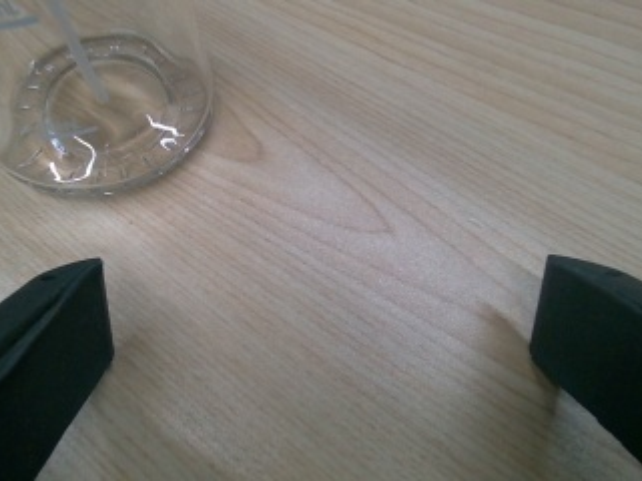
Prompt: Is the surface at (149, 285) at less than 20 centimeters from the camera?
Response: Yep

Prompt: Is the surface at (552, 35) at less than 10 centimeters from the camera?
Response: Nope

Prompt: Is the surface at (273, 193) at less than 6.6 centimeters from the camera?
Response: Nope

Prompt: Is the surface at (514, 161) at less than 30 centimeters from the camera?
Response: Yep

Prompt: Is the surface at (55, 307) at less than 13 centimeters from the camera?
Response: Yep

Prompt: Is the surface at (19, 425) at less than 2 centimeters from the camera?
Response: Nope

